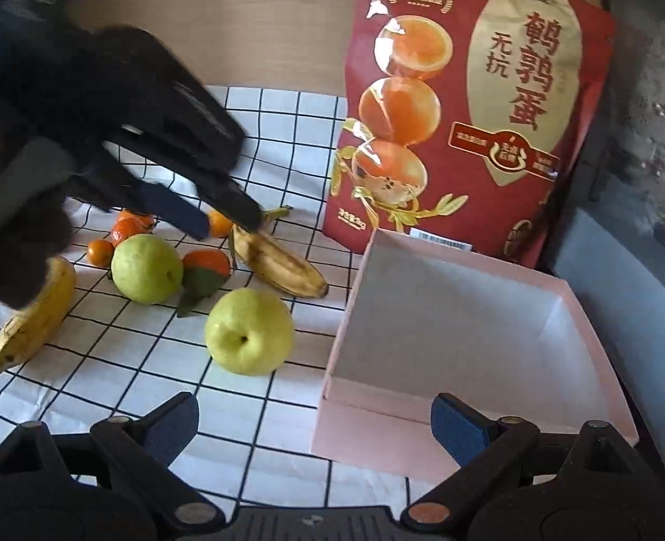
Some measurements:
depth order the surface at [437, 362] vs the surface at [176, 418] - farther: surface at [437, 362]
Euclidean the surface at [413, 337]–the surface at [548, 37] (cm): 32
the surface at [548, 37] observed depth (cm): 29
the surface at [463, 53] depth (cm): 32
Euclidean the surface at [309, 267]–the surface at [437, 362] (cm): 13
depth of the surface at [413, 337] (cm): 32
